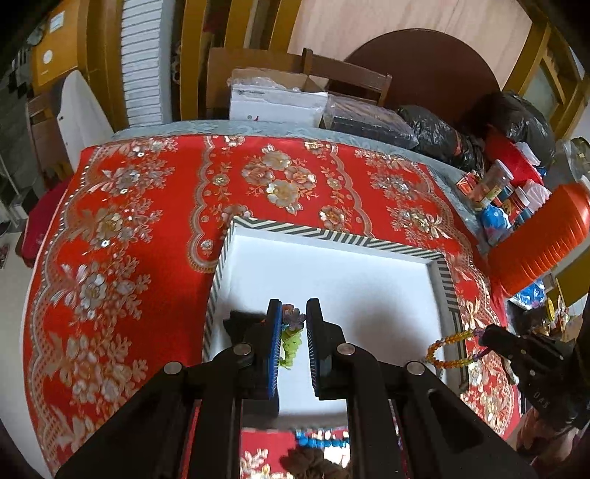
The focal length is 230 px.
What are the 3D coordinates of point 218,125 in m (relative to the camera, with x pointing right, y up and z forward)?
(-0.176, 0.279, 0.440)

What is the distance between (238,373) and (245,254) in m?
0.22

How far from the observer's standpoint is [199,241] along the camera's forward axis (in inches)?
10.96

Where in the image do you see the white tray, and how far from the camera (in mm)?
(332, 235), 291 mm

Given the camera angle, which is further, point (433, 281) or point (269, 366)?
point (433, 281)

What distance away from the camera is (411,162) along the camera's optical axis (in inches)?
21.12

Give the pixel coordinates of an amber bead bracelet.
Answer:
(447,349)

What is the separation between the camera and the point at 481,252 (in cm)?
39.4

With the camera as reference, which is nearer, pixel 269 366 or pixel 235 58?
pixel 269 366

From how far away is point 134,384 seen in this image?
0.16m

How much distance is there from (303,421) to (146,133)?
58.0 centimetres

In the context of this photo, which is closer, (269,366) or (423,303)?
(269,366)

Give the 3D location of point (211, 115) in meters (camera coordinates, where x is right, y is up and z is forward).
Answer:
(-0.345, 0.545, 0.778)

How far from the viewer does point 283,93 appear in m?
0.48

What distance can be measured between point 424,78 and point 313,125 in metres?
0.82

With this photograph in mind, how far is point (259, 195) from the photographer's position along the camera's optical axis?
1.133ft

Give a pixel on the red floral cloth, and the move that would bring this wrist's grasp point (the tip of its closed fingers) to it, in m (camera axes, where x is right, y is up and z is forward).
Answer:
(129, 240), offset (-0.229, 0.045, 0.121)

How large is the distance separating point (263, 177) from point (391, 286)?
0.885 ft

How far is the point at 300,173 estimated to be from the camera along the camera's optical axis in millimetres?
399

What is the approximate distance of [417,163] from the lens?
21.57 inches
